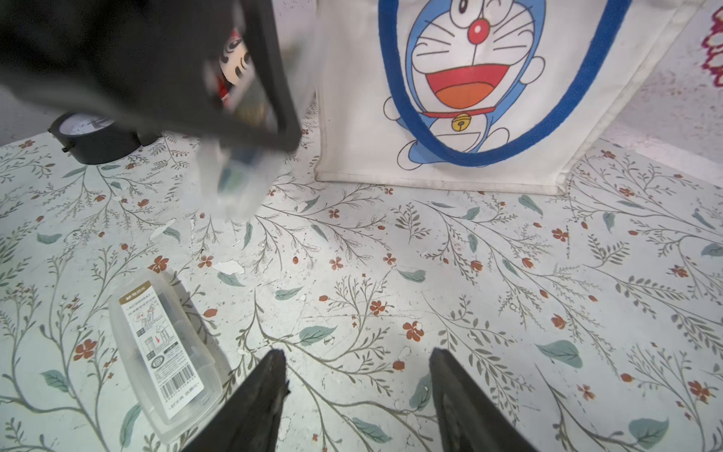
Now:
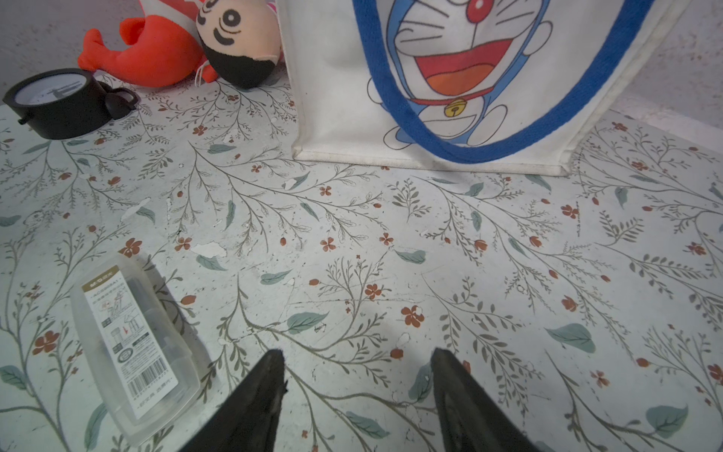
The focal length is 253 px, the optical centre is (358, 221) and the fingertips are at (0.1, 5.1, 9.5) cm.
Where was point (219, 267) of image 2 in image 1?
[238, 284]
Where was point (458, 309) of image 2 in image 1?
[455, 325]
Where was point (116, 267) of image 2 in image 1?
[148, 283]
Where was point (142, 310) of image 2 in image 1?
[171, 321]
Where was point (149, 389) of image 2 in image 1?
[179, 392]
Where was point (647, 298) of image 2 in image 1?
[632, 318]
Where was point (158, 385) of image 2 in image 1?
[186, 389]
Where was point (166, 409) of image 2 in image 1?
[193, 411]
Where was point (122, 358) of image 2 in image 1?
[155, 364]
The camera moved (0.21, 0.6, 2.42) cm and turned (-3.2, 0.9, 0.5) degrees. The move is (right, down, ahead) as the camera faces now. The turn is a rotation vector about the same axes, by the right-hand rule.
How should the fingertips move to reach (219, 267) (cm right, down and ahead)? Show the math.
Same point in image 1: (238, 284)
Lens distortion: small
Without the rotation = (238, 284) rotated by (3.2, -0.9, -0.5) degrees = (235, 271)
Parallax in x = 235 − 219 = 16 px
Pixels from centre = 235 − 358 = -123 px
Depth = (focal length × move right − pixels from centre × move ahead) / parallax = (253 × 0.21 − (-123) × 2.42) / 16 = (53.13 − (-297.66)) / 16 = 350.79 / 16 = 21.9 cm
Right of the camera ≈ -12.1 cm
Down from the camera ≈ 3.8 cm
Offset = (right, down, depth) − fingertips = (-12.1, 3.8, 21.9) − (0.1, 5.1, 9.5) = (-12.2, -1.3, 12.4) cm
Is that point where the fingertips would close? no
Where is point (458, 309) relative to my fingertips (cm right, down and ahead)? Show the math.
Same point in image 1: (455, 325)
Lens distortion: small
Without the rotation = (455, 325) rotated by (3.2, -0.9, -0.5) degrees = (449, 307)
Parallax in x = 449 − 458 = -9 px, too small to triangulate
Estimated depth ≈ 20.3 cm
Right of the camera ≈ 8.1 cm
Down from the camera ≈ 6.6 cm
Offset = (right, down, depth) − fingertips = (8.1, 6.6, 20.3) − (0.1, 5.1, 9.5) = (8.0, 1.5, 10.8) cm
Is that point where the fingertips would close? no
